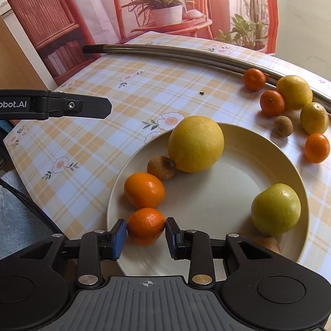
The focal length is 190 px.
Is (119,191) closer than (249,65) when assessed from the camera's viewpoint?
Yes

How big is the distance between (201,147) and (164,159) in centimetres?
4.3

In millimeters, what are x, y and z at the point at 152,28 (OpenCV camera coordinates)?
(-39, -561, 642)

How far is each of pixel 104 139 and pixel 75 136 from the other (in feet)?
0.20

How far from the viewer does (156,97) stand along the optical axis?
312 millimetres

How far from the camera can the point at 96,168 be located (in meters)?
0.25

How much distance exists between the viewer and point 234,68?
31.1 cm

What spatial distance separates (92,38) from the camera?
57.8 cm

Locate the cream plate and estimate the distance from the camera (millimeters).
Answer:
[219,193], 197 millimeters

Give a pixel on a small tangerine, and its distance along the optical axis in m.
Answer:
(146,224), 0.131 m

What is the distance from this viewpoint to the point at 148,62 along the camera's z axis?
398mm

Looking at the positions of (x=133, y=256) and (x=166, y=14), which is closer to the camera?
(x=133, y=256)

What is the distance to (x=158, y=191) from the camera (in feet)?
0.60

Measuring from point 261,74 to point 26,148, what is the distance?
444mm

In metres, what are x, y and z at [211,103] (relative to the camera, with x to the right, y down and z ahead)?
(0.071, -0.095, 0.282)

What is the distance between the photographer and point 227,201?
0.19m

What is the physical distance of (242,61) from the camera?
296 mm

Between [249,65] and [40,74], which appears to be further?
[40,74]

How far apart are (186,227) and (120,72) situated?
36.2 cm
